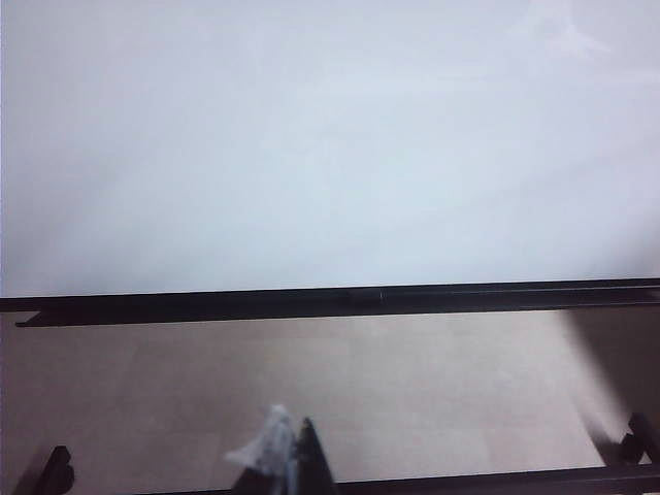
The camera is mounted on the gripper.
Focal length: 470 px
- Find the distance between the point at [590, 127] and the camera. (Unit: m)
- 0.382 meters
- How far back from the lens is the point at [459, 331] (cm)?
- 149.8 centimeters
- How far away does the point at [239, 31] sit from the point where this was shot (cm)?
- 32.9 centimeters
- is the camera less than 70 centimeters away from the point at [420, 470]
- no
